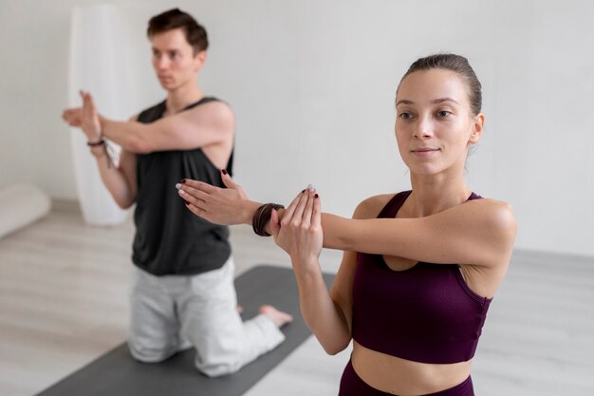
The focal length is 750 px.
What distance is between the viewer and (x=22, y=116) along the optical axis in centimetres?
623

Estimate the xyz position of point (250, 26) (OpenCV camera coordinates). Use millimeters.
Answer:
(-321, -1197, 5262)

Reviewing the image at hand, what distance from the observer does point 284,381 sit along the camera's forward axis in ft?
10.2

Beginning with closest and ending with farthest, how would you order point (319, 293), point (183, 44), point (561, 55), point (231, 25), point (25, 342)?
1. point (319, 293)
2. point (183, 44)
3. point (25, 342)
4. point (561, 55)
5. point (231, 25)

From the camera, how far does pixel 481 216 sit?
1423 millimetres

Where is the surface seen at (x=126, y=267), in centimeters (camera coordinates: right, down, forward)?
(-107, 44, 475)

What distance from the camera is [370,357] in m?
1.53

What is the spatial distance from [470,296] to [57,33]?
5.20 meters

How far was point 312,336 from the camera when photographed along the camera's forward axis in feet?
11.7

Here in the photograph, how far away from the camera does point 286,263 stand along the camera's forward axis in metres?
4.77

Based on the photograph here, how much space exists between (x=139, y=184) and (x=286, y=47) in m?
2.30

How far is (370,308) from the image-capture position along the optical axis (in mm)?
1484

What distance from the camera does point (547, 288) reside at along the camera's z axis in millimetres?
4281

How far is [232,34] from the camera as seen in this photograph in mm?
5336

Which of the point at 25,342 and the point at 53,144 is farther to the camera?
the point at 53,144

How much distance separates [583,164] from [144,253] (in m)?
2.76

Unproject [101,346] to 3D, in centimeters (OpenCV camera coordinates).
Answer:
(-91, 69, 351)

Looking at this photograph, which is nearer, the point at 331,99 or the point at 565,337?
the point at 565,337

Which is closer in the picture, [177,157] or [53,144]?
[177,157]

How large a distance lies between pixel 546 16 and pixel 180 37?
8.05 feet

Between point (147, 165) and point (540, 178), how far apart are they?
2.61 m

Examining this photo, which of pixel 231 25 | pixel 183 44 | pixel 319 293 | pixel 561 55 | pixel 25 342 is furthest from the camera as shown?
pixel 231 25

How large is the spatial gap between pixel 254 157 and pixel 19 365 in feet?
8.28
